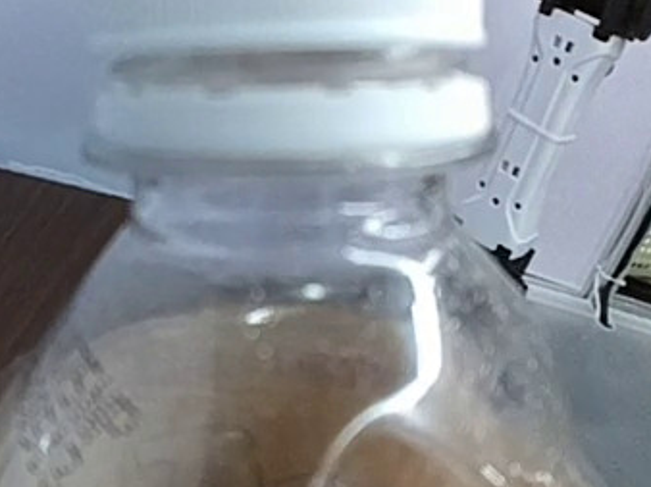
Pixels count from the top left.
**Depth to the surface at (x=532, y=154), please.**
~47.3 centimetres

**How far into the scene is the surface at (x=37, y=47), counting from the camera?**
~67.6 centimetres

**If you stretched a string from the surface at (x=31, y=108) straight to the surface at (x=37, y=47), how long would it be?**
~7.8 centimetres

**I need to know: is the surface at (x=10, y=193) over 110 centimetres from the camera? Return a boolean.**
False

